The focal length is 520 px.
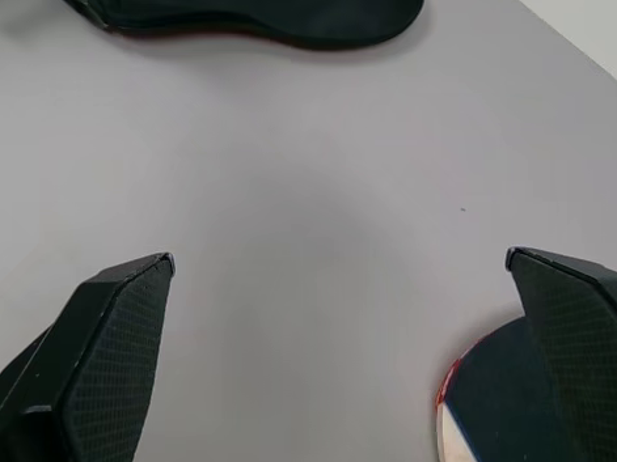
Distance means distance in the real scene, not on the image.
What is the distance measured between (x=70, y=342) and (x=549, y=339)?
0.08 m

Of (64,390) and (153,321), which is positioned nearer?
(64,390)

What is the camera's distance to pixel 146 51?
0.33 metres

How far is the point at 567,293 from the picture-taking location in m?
0.09

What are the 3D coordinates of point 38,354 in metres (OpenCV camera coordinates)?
(-0.035, 0.016, 0.066)

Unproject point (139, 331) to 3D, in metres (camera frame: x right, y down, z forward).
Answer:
(-0.028, 0.017, 0.084)

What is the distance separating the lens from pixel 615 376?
7.4 cm

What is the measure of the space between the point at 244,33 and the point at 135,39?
75 millimetres

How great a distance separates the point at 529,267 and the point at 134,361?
75 millimetres

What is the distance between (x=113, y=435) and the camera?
0.236ft

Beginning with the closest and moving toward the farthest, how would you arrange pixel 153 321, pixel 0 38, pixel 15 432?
pixel 15 432
pixel 153 321
pixel 0 38

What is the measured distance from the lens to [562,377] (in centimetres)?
8.9

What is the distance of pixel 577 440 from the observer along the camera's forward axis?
0.08m

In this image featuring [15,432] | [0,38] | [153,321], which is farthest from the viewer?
[0,38]

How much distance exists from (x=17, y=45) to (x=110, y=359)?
31.0cm

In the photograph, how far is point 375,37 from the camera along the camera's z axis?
1.230ft

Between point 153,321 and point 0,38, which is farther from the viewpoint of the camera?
point 0,38

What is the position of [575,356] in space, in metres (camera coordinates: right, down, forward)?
(0.043, 0.020, 0.084)

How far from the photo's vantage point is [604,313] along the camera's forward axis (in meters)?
0.08

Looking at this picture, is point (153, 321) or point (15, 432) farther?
point (153, 321)

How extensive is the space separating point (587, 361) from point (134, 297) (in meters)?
0.07

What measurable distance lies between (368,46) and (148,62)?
160 millimetres

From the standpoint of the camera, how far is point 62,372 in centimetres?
6.3
